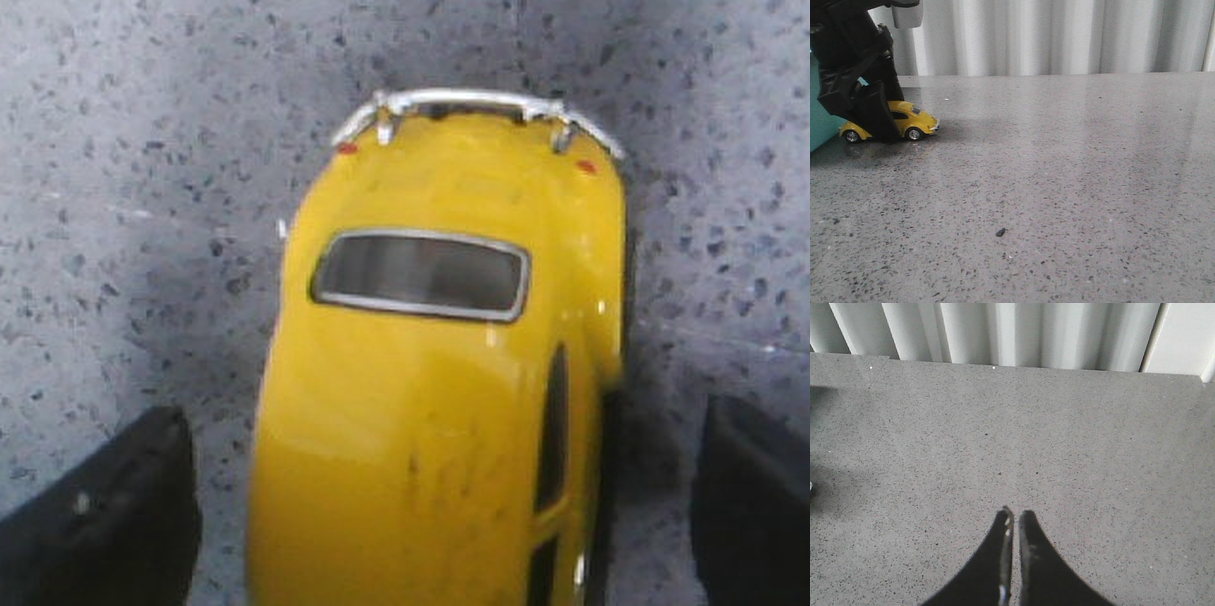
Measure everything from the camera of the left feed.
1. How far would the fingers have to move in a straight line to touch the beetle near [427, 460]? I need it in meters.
0.017 meters
